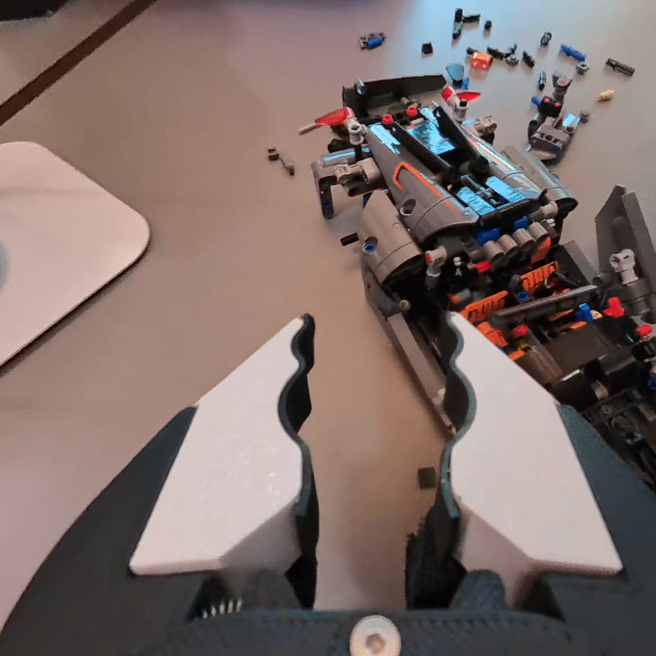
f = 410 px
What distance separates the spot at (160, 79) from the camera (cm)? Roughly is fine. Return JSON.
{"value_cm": 38}

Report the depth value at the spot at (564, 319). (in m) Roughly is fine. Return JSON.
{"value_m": 0.18}

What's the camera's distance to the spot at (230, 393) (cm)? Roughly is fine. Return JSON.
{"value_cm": 10}

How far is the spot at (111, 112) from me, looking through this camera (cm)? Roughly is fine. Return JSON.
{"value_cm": 36}

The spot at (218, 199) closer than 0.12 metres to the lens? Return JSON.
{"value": false}

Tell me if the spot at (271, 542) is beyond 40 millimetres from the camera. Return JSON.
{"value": true}

